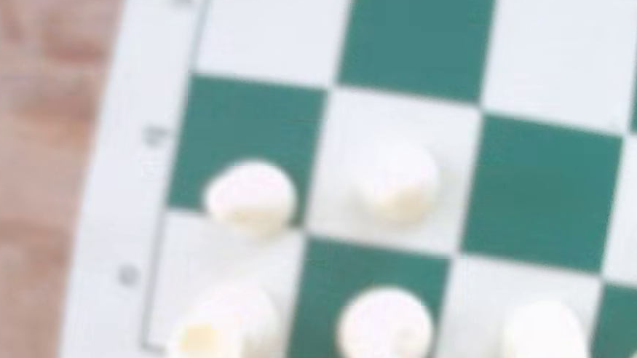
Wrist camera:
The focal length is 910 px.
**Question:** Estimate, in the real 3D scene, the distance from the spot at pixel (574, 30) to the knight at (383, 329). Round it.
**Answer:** The distance is about 0.09 m.

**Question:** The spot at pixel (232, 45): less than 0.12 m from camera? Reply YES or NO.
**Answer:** NO.

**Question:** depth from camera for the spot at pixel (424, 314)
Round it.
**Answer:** Looks like 0.22 m.

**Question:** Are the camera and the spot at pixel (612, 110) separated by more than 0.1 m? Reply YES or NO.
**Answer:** YES.

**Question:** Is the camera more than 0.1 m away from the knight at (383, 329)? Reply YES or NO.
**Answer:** YES.

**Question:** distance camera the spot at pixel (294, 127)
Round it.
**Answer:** About 0.22 m.

